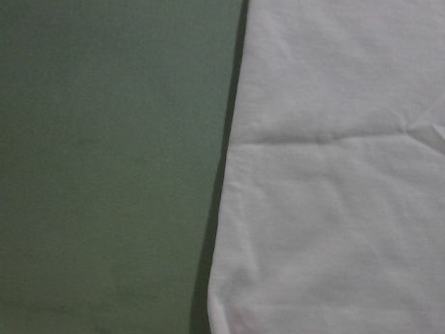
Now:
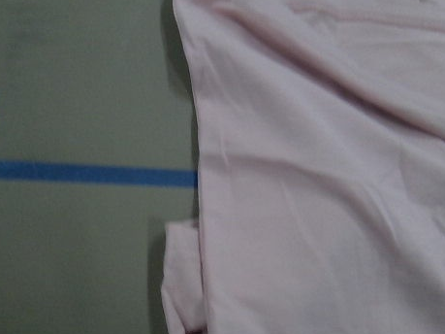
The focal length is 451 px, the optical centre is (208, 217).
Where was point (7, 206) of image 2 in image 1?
out of view
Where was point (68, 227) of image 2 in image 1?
out of view
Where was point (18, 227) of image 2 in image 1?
out of view
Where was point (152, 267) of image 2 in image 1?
out of view
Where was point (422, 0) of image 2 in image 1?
out of view
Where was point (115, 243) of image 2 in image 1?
out of view
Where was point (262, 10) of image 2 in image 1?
out of view
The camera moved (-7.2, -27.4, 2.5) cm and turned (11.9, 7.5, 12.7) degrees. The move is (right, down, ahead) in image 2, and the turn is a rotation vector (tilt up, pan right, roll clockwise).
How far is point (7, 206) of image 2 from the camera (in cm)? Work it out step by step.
Match in image 1: out of view, so can't triangulate
Estimated depth ≈ 20.6 cm
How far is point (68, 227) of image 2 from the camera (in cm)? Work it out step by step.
Match in image 1: out of view, so can't triangulate
Estimated depth ≈ 20.8 cm
